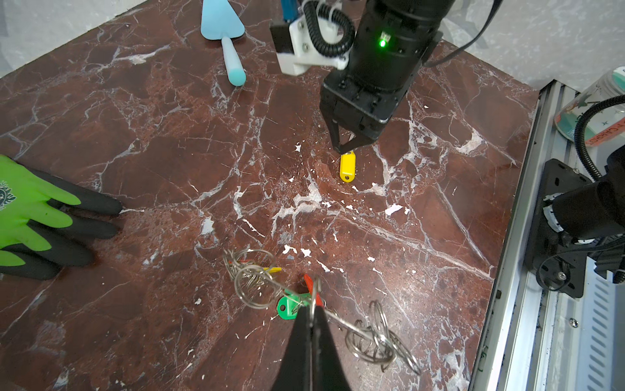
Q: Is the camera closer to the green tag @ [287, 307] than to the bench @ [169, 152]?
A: yes
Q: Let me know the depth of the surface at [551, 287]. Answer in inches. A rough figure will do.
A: 11 inches
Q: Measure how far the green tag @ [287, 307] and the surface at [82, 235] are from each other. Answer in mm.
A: 244 millimeters
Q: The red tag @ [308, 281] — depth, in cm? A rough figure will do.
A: 25 centimeters
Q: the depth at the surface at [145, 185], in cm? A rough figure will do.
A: 28 centimeters
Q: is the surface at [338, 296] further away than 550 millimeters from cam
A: no
